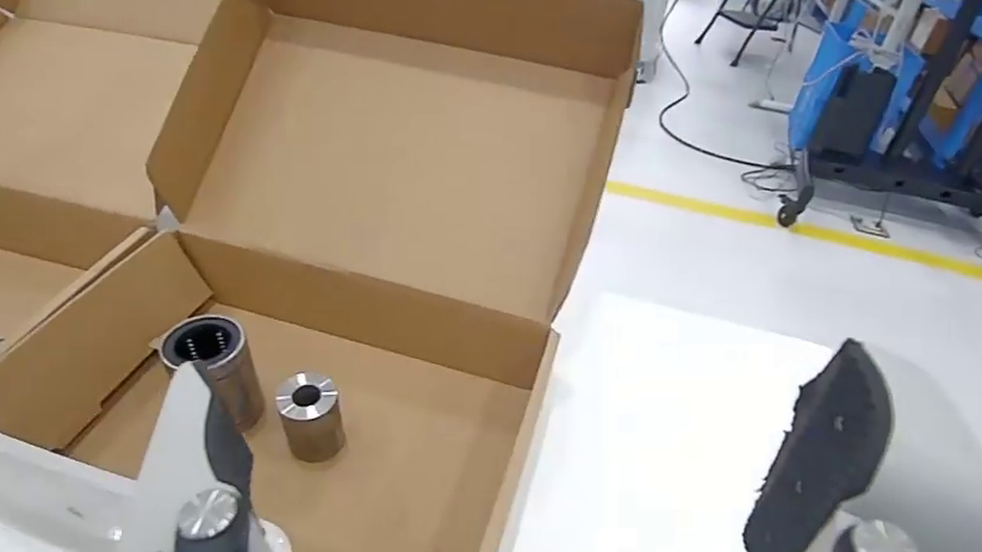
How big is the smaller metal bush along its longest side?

Approximately 6.2 centimetres

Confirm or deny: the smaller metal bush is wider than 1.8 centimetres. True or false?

True

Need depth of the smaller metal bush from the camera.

Approximately 35.4 centimetres

